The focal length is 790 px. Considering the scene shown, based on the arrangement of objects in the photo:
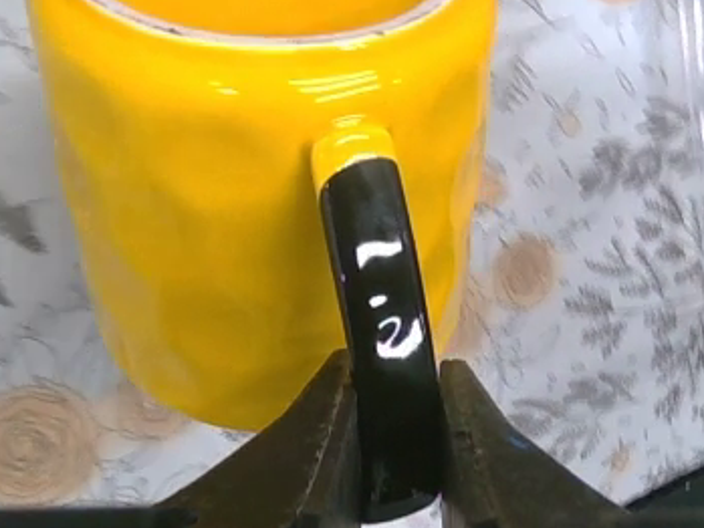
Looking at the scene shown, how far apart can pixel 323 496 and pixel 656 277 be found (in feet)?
0.960

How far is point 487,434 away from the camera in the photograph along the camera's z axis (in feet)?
0.330

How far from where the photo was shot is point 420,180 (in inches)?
5.27

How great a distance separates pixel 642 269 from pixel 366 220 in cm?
25.5

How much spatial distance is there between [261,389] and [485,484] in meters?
0.077

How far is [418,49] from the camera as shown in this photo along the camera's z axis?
120 millimetres

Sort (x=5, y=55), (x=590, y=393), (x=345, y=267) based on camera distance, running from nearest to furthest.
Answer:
(x=345, y=267) → (x=5, y=55) → (x=590, y=393)

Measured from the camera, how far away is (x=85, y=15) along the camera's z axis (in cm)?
12.1

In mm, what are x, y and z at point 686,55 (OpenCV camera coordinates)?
(148, -92, 340)

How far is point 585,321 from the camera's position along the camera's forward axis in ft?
1.071

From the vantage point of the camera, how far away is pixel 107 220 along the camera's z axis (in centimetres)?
13.6

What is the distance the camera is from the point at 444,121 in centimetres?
13.0

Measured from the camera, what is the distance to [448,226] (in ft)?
0.491

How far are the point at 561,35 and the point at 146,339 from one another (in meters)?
0.231

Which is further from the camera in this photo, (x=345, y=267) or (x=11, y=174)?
(x=11, y=174)

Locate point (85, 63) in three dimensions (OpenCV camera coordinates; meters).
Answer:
(-0.039, -0.029, 0.119)

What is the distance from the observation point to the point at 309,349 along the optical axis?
5.88 inches

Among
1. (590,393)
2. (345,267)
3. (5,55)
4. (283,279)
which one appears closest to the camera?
(345,267)

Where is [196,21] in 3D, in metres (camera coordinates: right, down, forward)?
(-0.027, -0.042, 0.141)

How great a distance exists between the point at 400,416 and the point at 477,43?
0.061 m

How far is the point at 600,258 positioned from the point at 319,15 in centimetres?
21.8
